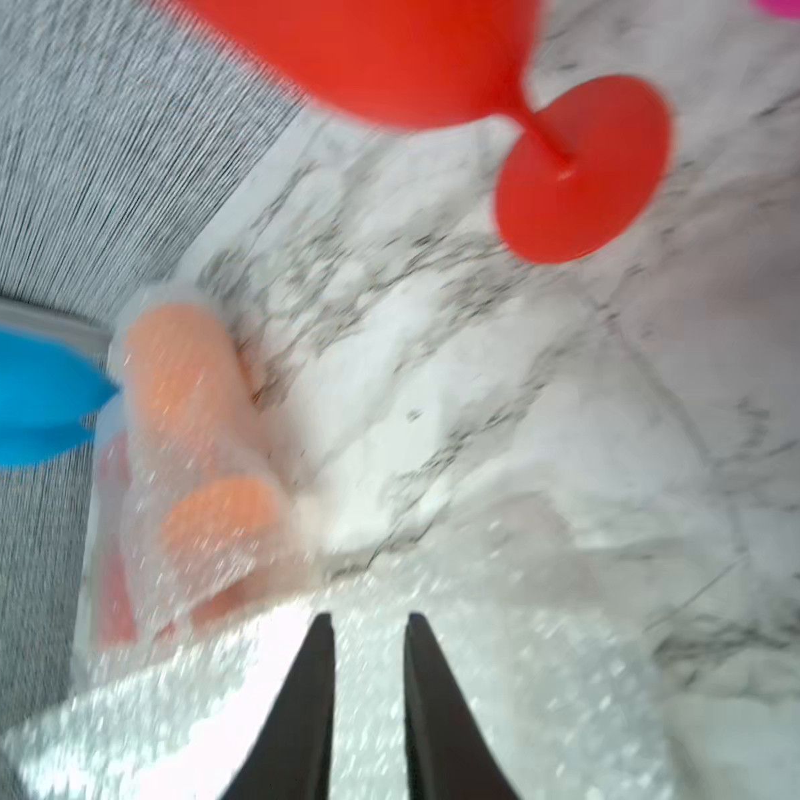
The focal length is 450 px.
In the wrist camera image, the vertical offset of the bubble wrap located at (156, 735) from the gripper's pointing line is 19.6 cm down.
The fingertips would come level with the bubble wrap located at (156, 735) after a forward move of 8.5 cm.
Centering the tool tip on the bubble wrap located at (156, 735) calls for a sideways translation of 12.5 cm left.
